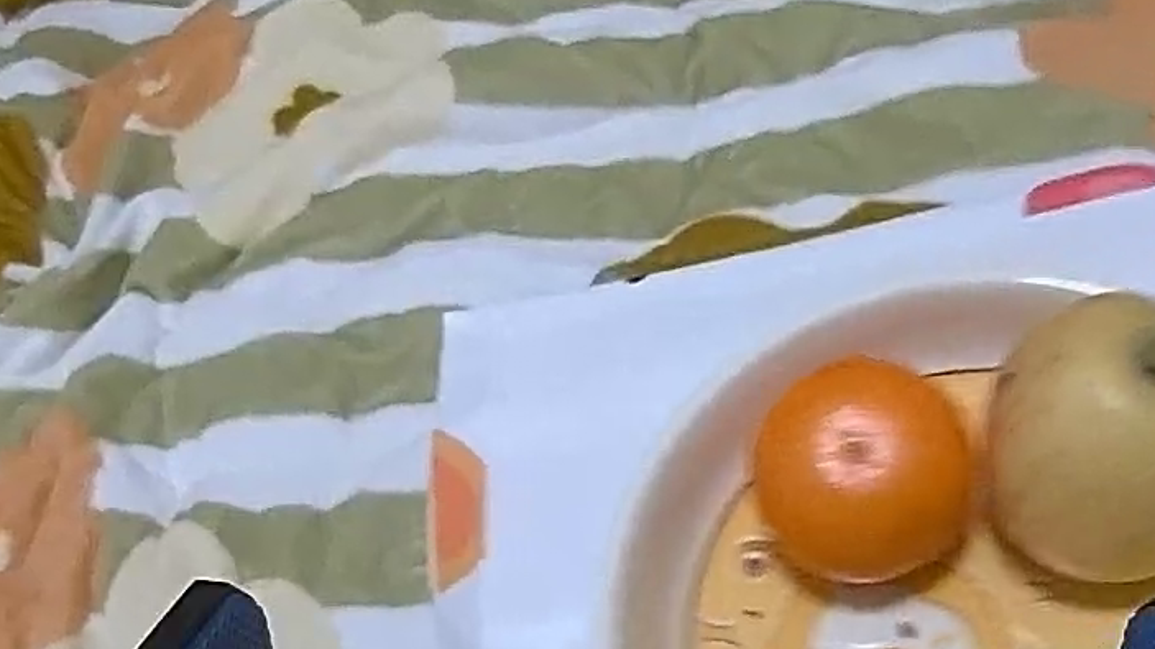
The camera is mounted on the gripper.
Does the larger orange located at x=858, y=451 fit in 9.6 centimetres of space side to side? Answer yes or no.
yes
